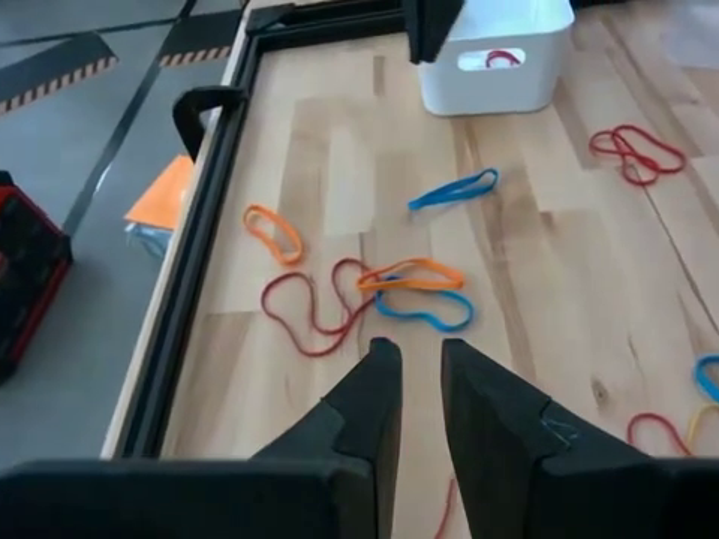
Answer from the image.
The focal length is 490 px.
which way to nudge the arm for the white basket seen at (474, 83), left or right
To reach the white basket seen at (474, 83), the hand has to go right.
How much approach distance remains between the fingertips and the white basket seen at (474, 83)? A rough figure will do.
For the fingertips to be even with the white basket seen at (474, 83), the arm must advance 38 cm.
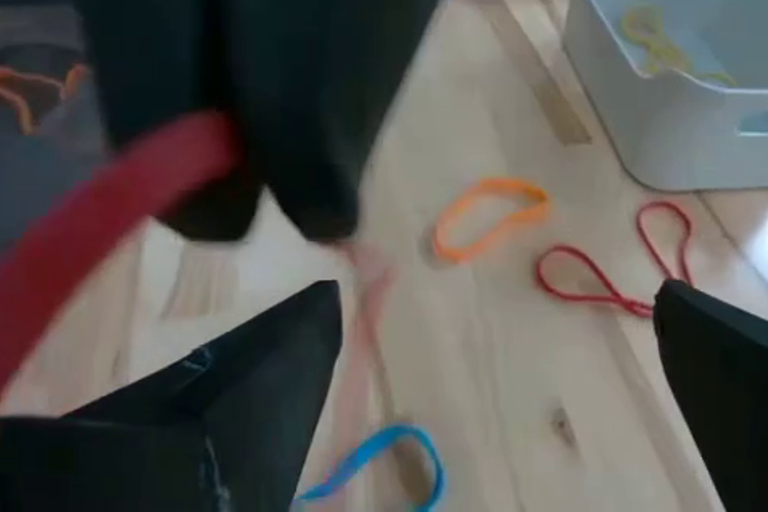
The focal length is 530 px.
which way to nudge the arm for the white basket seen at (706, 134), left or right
To reach the white basket seen at (706, 134), the hand has to go right.
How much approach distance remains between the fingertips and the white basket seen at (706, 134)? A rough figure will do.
For the fingertips to be even with the white basket seen at (706, 134), the arm must advance 18 cm.
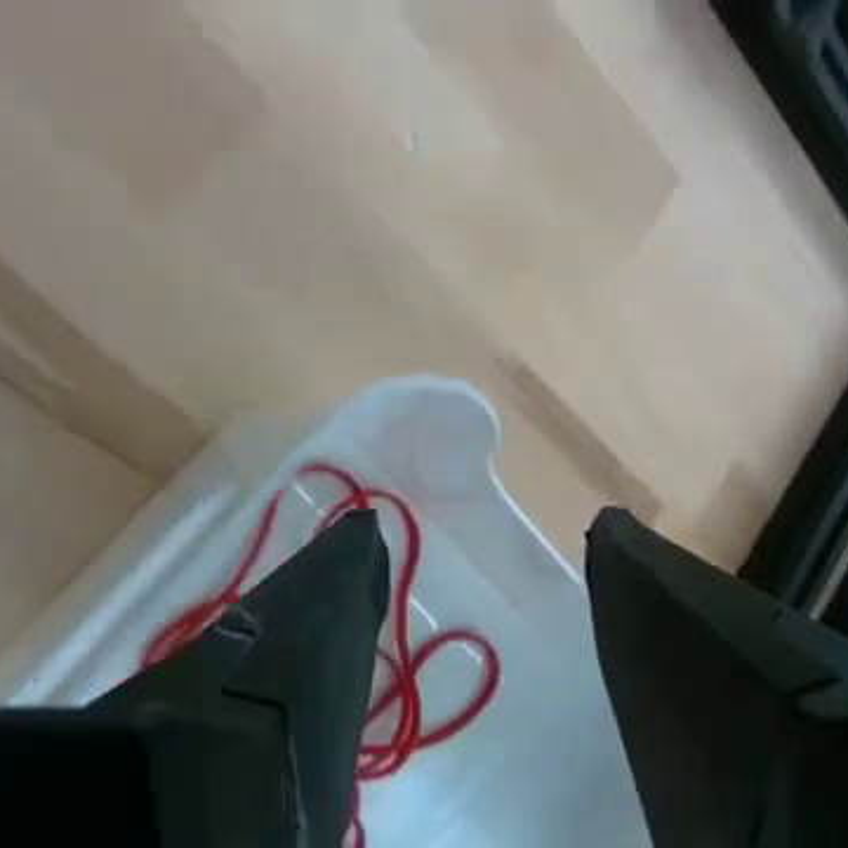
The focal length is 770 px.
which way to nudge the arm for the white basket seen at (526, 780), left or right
To reach the white basket seen at (526, 780), the hand has to go right.
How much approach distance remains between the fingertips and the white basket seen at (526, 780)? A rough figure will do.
For the fingertips to be even with the white basket seen at (526, 780), the arm must advance 9 cm.
